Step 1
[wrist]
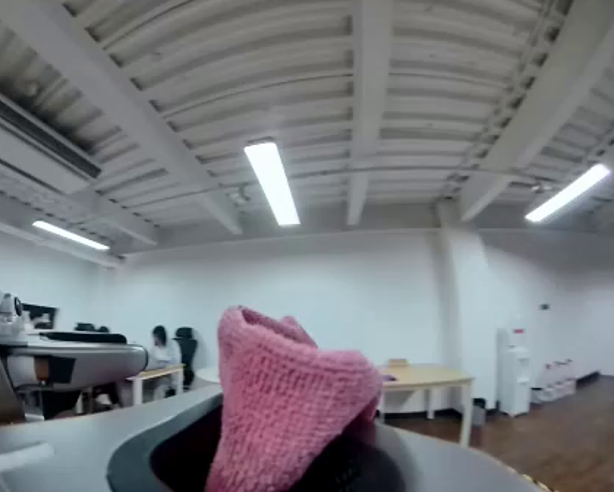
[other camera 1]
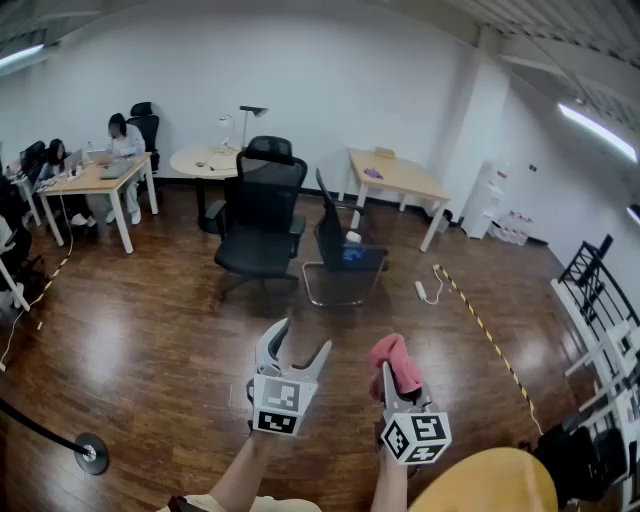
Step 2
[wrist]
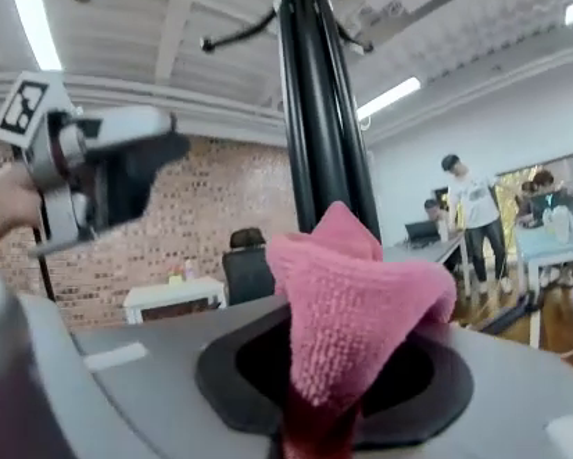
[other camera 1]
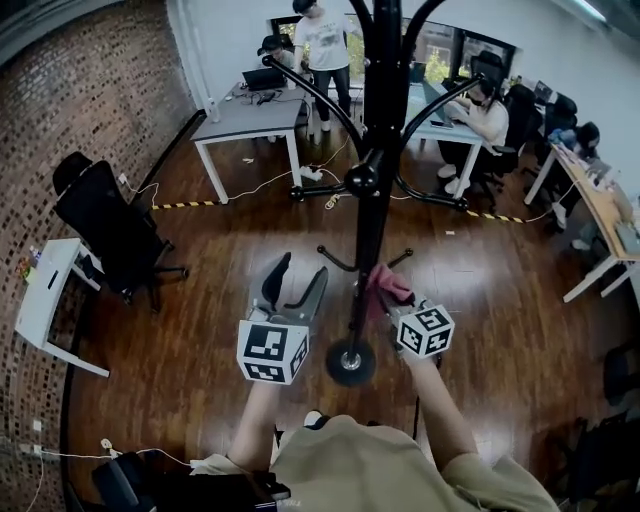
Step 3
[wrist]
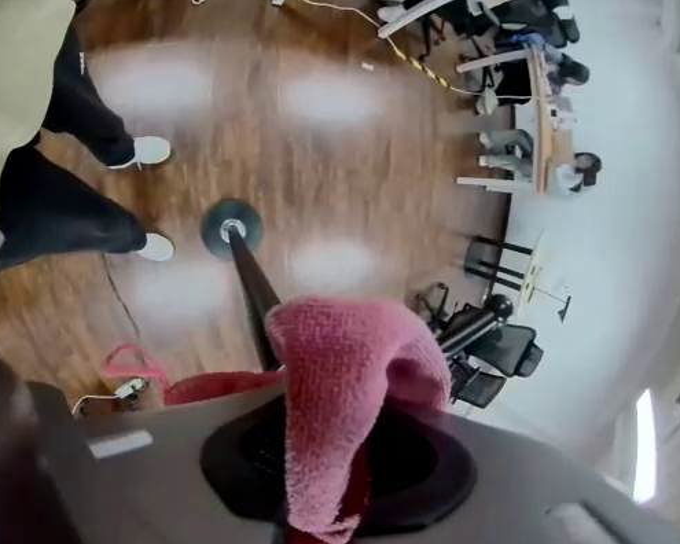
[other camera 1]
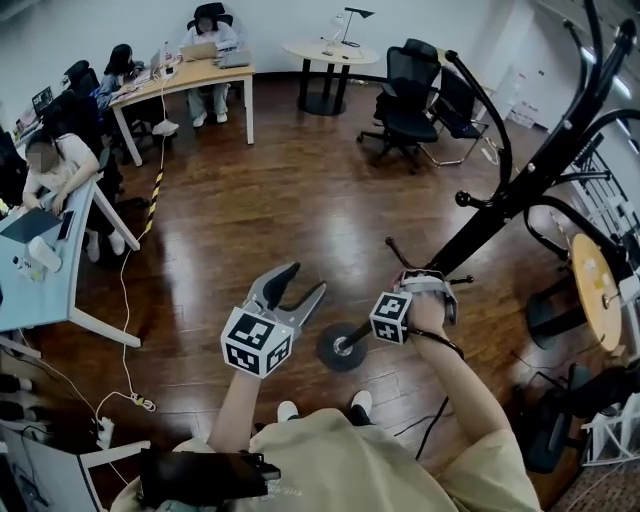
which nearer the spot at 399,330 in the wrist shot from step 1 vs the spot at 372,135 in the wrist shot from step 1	The spot at 372,135 in the wrist shot from step 1.
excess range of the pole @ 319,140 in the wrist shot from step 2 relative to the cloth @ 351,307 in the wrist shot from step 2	0.07 m.
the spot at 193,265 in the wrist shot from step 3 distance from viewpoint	0.87 m.
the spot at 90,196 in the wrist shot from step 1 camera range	1.92 m.
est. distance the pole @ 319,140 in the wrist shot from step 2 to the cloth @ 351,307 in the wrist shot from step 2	0.11 m.
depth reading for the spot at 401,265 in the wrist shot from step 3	1.58 m.
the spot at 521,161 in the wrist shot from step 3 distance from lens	1.45 m.
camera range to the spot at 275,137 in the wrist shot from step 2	2.87 m.
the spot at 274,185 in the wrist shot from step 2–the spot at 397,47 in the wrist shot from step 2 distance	2.35 m.
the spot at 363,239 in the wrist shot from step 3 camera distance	1.31 m.
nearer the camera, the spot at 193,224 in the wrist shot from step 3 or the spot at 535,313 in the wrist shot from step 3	The spot at 193,224 in the wrist shot from step 3.
